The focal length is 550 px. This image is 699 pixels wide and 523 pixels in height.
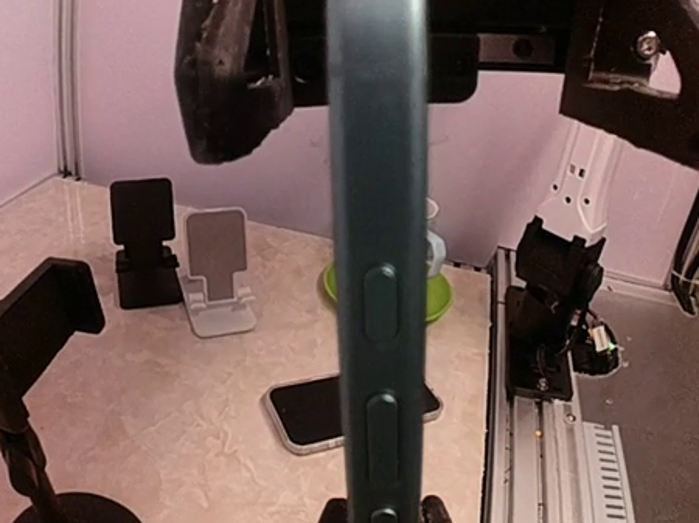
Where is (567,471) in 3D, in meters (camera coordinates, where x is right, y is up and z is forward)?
(0.189, -0.186, 0.432)

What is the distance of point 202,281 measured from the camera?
58.5cm

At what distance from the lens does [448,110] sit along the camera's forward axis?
71.4 cm

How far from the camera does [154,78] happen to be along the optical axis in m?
0.783

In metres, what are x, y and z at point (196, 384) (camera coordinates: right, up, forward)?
(-0.140, -0.112, 0.482)

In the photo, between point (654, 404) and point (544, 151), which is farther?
point (544, 151)

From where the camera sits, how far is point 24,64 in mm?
707

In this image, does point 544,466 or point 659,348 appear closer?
point 544,466

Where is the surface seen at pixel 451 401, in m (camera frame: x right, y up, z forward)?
(0.096, -0.133, 0.504)

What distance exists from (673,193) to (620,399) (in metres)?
0.344

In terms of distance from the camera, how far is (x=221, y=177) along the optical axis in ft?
2.751

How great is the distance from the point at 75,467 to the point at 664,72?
0.786 meters

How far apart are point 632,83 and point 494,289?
0.585 meters

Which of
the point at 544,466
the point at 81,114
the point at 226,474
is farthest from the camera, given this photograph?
the point at 81,114

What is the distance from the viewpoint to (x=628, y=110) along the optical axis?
0.385 ft

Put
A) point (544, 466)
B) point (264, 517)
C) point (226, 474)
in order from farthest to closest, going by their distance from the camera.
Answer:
point (544, 466)
point (226, 474)
point (264, 517)

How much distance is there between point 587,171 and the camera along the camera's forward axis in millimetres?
464

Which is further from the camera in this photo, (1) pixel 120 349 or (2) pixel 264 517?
(1) pixel 120 349

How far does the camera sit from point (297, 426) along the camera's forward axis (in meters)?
0.443

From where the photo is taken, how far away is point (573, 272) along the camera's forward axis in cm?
50.1

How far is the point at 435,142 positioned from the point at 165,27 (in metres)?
0.438

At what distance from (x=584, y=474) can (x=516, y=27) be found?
41.8cm

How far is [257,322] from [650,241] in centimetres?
56.8
